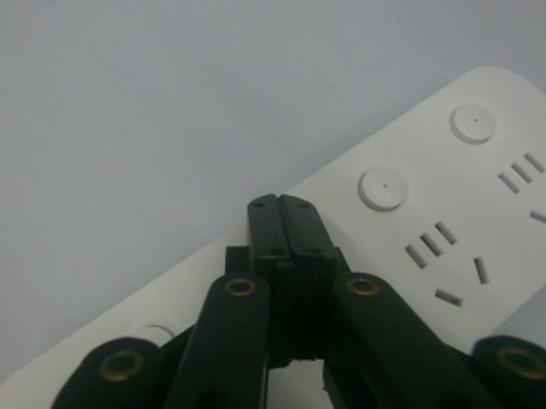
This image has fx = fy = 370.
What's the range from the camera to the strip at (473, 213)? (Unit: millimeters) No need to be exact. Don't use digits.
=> one hundred twenty-one millimetres
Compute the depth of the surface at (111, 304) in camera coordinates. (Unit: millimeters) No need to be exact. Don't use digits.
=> one hundred twenty-seven millimetres
